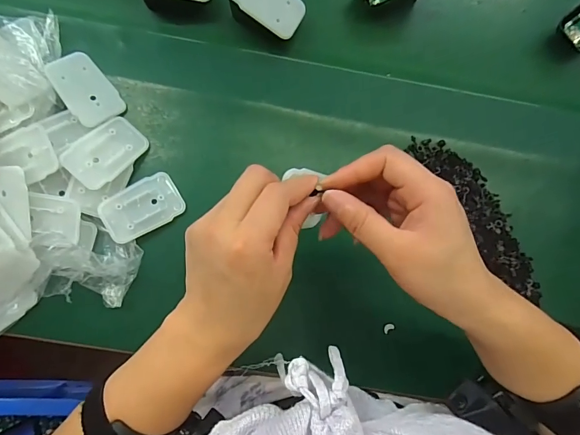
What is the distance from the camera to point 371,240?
0.232 meters

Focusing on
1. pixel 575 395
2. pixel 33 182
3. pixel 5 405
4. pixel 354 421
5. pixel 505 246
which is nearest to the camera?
pixel 354 421

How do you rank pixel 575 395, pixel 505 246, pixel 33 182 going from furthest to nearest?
pixel 505 246 → pixel 33 182 → pixel 575 395

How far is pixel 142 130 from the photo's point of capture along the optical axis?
34.4 cm

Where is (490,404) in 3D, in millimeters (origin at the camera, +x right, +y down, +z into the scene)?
(137, 128, 262)

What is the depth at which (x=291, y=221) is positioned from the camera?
0.241 m

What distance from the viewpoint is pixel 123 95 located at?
345mm

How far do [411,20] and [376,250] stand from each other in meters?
0.281

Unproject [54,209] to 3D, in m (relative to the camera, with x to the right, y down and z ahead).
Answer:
(-0.201, -0.007, 0.314)

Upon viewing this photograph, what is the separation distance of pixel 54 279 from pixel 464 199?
378 millimetres

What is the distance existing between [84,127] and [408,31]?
0.327m

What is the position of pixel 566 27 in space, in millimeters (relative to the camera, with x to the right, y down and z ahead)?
(272, -187, 383)

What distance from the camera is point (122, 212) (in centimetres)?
32.9

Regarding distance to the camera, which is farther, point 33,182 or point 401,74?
point 401,74

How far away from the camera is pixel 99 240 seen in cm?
33.2

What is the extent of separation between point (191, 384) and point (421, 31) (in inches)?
15.09

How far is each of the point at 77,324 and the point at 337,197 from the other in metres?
0.261

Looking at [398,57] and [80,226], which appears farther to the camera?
[398,57]

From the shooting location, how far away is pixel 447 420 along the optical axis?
226mm

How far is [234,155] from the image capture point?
0.356 m

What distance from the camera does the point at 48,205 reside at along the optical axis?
312 millimetres

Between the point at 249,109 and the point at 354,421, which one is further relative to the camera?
the point at 249,109

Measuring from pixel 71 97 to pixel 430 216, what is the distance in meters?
0.313
